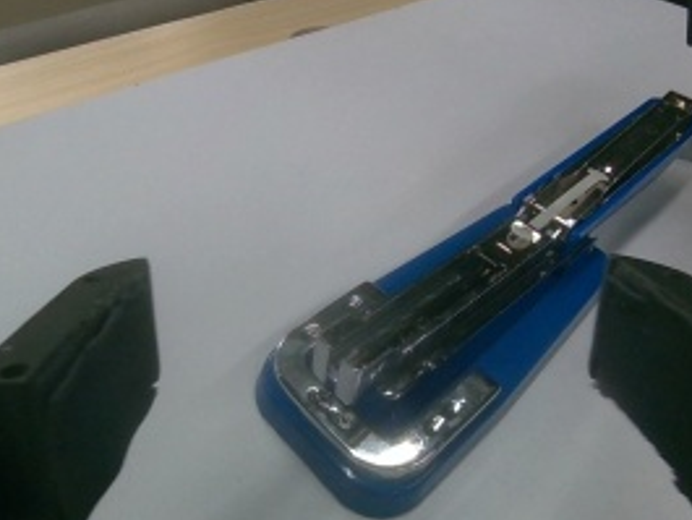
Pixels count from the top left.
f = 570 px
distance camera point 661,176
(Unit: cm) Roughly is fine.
around 27 cm

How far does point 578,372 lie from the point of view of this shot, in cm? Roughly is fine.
around 19 cm

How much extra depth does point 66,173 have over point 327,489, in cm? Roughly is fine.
around 8 cm

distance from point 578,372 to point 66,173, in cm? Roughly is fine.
around 21 cm

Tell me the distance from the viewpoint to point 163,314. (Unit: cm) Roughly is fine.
around 18 cm

